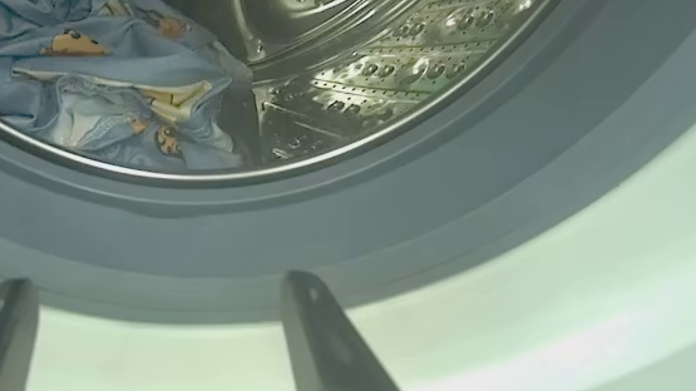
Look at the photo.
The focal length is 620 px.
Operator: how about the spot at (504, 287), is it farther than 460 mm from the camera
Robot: no
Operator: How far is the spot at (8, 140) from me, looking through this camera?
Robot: About 235 mm from the camera.
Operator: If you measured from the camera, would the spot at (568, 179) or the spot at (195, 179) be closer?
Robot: The spot at (568, 179) is closer.
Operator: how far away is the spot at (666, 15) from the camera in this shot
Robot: Roughly 199 mm.
